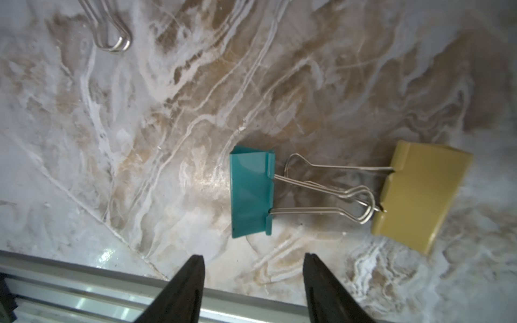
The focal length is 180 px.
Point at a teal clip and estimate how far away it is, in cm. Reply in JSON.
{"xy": [250, 192], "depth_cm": 10.6}
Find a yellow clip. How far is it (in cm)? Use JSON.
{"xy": [419, 195], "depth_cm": 8.9}
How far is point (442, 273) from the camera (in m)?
0.113
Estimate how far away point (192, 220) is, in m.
0.138
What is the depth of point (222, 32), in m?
0.099
